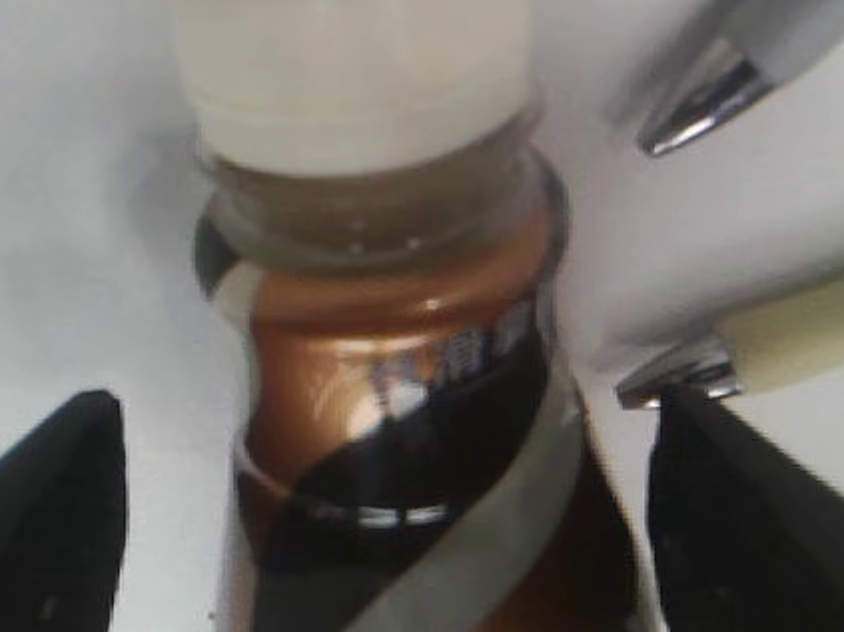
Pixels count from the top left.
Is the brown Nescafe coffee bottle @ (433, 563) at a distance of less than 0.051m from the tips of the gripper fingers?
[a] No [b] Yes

b

